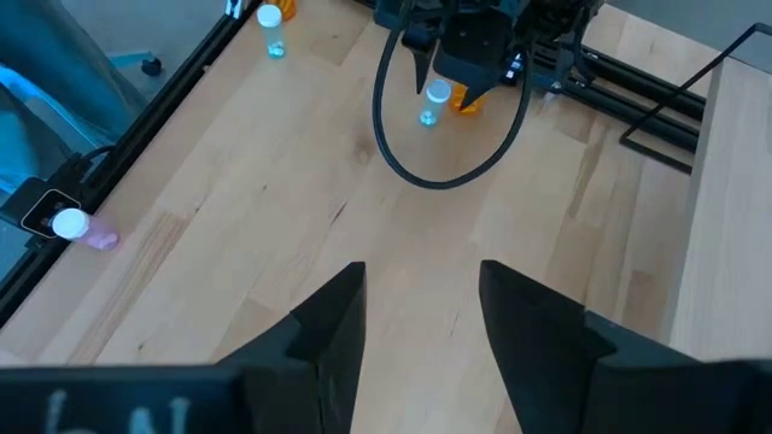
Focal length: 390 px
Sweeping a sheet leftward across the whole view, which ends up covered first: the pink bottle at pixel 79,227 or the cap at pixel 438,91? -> the cap
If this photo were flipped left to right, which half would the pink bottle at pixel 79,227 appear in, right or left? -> right
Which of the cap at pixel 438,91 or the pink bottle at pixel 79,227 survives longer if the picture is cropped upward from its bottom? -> the cap
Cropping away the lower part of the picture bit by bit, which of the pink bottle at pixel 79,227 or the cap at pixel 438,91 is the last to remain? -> the cap
